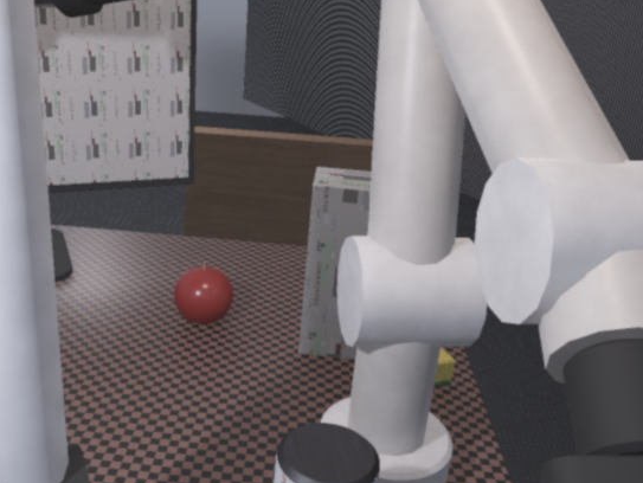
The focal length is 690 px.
Input: Identify the one closer to the camera: the spot at pixel (68, 168) or the box at pixel (326, 240).
Output: the box at pixel (326, 240)
Input: Judging by depth only, is the spot at pixel (315, 283) nearer to the viewer than the spot at pixel (398, 201)? Answer yes or no.
Output: no
Input: Tell me if the spot at pixel (33, 422) is nearer to the camera than 20cm. Answer yes or no.
Output: no
Input: Relative to the spot at pixel (310, 468), how far back does the spot at pixel (378, 163) sit (centimeters)? Roughly is fine.
Output: approx. 10cm
Input: Estimate the camera's range to the spot at pixel (58, 230). [centimeters] Roughly is fine.
Output: approx. 101cm
Input: how far is the box at pixel (326, 240) from the spot at pixel (315, 283) in real life
[centimeters] Roughly is fine.
Output: approx. 5cm
